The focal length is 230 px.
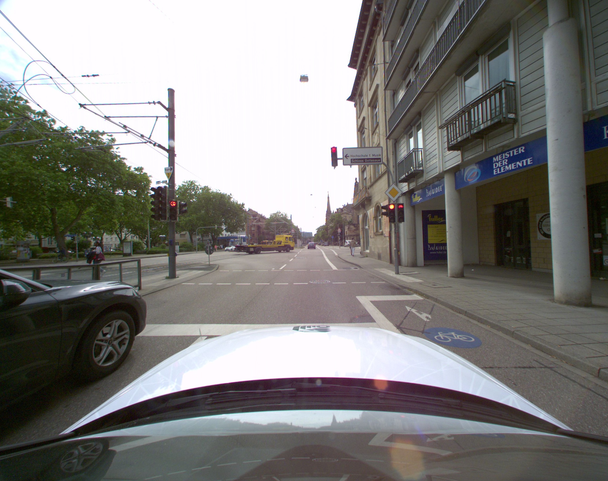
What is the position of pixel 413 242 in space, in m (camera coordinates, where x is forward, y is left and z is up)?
(12.00, -5.55, -0.17)

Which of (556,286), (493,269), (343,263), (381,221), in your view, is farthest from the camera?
(343,263)

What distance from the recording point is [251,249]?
30331 millimetres

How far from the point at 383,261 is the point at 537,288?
27.9 ft

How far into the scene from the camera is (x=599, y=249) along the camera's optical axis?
7942mm

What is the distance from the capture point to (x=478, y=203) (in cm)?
1203

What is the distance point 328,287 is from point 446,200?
5.60 metres

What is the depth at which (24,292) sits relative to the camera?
1.76m

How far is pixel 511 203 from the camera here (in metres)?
10.5

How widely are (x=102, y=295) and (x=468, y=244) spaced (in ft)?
47.5

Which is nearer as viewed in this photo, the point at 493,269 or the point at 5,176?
the point at 493,269

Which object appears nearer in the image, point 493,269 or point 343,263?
point 493,269

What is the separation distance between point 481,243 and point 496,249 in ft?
2.78

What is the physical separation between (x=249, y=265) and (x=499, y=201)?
14.2 m

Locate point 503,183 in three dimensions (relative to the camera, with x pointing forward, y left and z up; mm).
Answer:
(10454, -8979, 2505)

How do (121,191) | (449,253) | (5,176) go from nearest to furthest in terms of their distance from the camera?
(449,253), (5,176), (121,191)

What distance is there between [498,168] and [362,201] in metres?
12.0

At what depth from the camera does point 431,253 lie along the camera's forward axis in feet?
40.1

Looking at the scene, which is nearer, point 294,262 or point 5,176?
point 294,262

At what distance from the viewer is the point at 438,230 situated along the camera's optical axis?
1224 centimetres

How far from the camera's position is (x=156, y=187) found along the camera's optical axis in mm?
9216

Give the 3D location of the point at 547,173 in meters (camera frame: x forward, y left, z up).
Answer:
(4.91, -5.15, 1.38)

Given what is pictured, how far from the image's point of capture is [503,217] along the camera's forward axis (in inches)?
434
